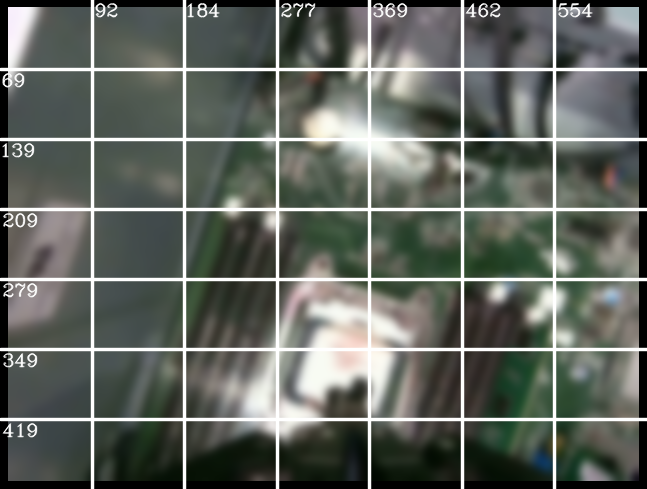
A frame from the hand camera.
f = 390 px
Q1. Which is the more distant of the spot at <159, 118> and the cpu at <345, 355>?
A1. cpu at <345, 355>

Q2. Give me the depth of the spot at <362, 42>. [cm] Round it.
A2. 22

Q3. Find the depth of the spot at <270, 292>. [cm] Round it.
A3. 20

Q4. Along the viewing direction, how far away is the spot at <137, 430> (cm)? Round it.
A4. 20

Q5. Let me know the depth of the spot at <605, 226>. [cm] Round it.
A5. 21

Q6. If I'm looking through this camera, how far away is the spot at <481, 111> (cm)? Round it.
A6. 22

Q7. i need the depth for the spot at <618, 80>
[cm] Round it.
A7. 23

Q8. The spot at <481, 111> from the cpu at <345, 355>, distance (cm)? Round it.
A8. 16

